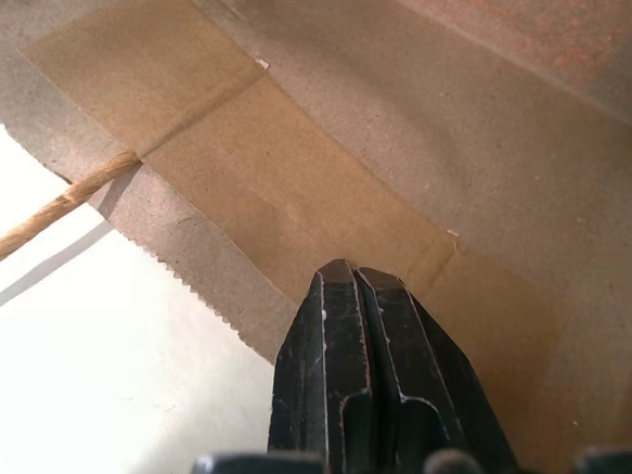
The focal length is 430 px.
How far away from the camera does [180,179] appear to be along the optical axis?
112 mm

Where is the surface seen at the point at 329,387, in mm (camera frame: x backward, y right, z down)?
(-60, 2, 21)

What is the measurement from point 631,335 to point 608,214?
33 millimetres

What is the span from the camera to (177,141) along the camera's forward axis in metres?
0.115

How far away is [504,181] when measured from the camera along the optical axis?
0.390ft

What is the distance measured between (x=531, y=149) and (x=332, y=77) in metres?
0.064

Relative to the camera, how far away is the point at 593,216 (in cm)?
11.5

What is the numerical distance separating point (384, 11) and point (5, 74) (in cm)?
11.9

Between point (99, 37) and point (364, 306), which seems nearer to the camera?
point (364, 306)

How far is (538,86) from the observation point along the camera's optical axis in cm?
13.0

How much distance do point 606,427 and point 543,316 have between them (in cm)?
2.7

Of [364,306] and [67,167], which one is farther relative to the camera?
[67,167]

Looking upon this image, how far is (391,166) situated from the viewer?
0.398ft

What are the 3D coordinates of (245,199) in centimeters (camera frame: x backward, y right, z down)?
(-11.2, -1.8, -1.0)

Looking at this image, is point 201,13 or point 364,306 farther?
point 201,13

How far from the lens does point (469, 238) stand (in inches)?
4.44

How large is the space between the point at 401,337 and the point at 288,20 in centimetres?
11.5

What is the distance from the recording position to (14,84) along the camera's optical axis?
0.395 ft

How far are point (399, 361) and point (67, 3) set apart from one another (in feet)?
0.474

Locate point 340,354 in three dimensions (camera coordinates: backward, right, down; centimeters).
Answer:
(-6.5, 0.4, 1.8)

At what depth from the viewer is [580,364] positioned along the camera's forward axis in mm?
99
